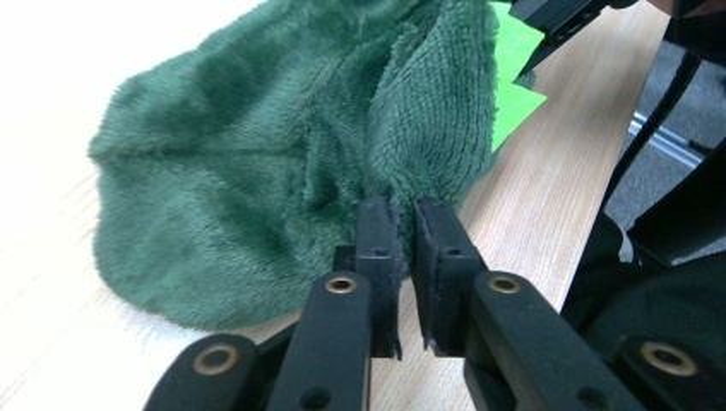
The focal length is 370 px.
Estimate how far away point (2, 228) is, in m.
0.148
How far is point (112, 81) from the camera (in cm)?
18.3
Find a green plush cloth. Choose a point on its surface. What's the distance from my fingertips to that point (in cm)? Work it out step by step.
Where the fingertips would meet: pixel (394, 230), depth ≈ 11.4 cm
Green plush cloth: pixel (257, 172), depth ≈ 14.2 cm
Ahead = object depth − fingertip depth = 14.2 − 11.4 = 2.8 cm
Right of the fingertips ≈ -5.0 cm
Down from the fingertips ≈ -2.0 cm
Straight-line distance = √(ahead² + right² + down²) = √(2.8² + (-5.0)² + (-2.0)²) = 6.1 cm
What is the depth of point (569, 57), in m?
0.242
